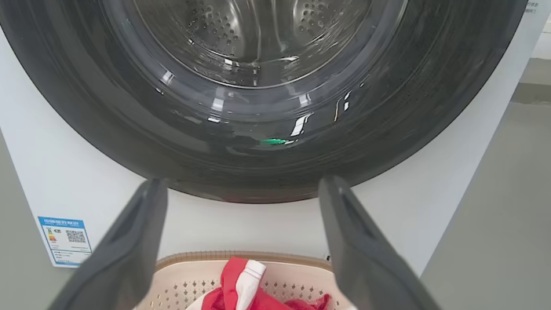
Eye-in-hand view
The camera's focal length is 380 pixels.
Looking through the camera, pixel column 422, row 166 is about 48.4cm away.
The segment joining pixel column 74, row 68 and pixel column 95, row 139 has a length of 8.1cm.
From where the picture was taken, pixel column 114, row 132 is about 40.8cm away.
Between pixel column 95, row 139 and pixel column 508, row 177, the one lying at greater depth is pixel column 508, row 177.
